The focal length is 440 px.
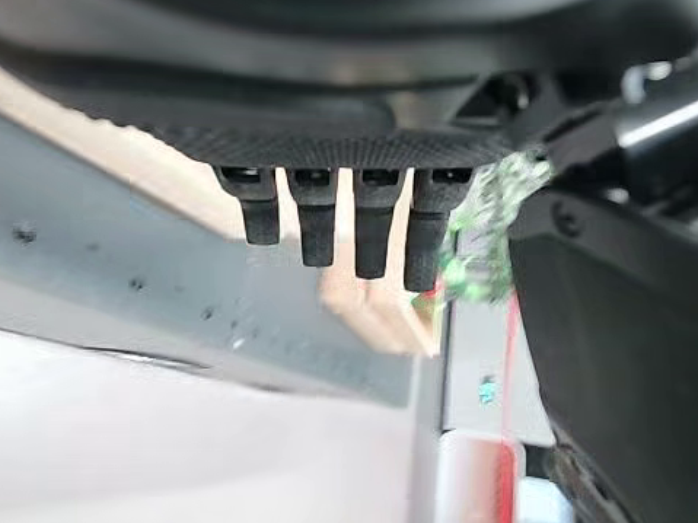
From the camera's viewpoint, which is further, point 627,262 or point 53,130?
point 53,130

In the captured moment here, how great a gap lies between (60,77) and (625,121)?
0.068 metres

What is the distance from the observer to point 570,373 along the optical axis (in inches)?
3.05

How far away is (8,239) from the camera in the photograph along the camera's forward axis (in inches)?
10.35

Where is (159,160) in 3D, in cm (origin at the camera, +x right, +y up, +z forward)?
(-12.7, 6.7, 30.3)

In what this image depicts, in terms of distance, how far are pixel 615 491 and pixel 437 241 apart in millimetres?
78

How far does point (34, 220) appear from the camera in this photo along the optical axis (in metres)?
0.278

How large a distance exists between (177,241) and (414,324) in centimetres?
40.5

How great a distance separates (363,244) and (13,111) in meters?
0.239

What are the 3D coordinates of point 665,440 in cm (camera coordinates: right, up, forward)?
(4.8, -2.7, 6.6)

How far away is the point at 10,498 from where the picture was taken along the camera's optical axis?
0.627 metres

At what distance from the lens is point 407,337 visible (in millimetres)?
749

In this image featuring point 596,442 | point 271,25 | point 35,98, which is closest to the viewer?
point 271,25

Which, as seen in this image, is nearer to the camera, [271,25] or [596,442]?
[271,25]

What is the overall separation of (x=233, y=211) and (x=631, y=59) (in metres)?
0.354

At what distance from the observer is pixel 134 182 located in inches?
13.26

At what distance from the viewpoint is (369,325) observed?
0.716 metres

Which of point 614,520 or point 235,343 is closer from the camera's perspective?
point 614,520

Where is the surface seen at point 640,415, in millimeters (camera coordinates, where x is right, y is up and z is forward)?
(45, -24, 68)

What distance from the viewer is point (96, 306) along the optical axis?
1.071ft

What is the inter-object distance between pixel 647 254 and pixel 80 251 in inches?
13.24

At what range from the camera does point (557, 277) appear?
7.2 cm

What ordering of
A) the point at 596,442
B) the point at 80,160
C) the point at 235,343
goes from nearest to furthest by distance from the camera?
the point at 596,442
the point at 80,160
the point at 235,343
